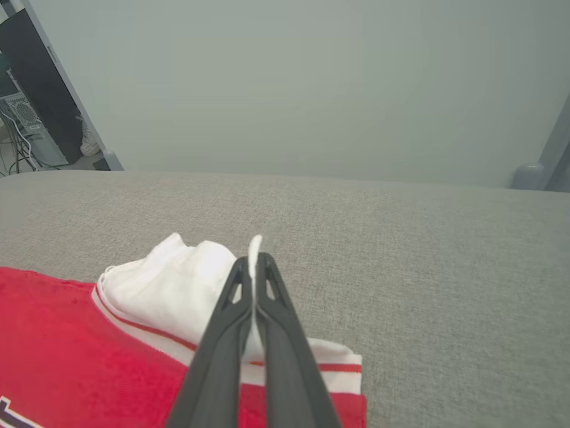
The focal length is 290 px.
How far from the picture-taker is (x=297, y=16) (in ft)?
1.451

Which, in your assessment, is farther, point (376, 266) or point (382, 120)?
point (382, 120)

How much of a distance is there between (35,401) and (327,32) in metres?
0.528

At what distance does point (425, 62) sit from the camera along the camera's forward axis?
1.467ft

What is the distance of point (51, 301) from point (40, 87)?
3.575ft

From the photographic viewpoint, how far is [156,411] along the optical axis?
5.64 inches

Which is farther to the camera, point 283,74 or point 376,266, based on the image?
point 283,74

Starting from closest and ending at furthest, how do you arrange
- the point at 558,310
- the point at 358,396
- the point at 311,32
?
1. the point at 358,396
2. the point at 558,310
3. the point at 311,32

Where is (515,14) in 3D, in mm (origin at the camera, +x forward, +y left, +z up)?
(387, -289, 251)

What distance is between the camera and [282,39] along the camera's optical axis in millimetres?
469

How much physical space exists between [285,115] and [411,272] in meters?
0.421

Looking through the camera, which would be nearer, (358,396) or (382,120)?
(358,396)

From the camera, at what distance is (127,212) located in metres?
0.301

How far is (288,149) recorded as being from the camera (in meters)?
0.597

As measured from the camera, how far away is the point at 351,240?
23.3 centimetres

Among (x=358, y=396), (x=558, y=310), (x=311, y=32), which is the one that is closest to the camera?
(x=358, y=396)

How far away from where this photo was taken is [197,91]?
0.560 metres

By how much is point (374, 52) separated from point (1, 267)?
0.533 m

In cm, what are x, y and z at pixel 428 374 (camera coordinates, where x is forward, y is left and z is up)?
(15.4, -7.1, -8.0)

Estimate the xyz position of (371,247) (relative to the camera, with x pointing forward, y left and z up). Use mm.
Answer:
(225, -63, -25)

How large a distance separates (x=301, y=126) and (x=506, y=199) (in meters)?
0.367

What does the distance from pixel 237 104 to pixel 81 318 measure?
47.0 centimetres

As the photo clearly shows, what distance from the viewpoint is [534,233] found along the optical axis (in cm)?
22.7
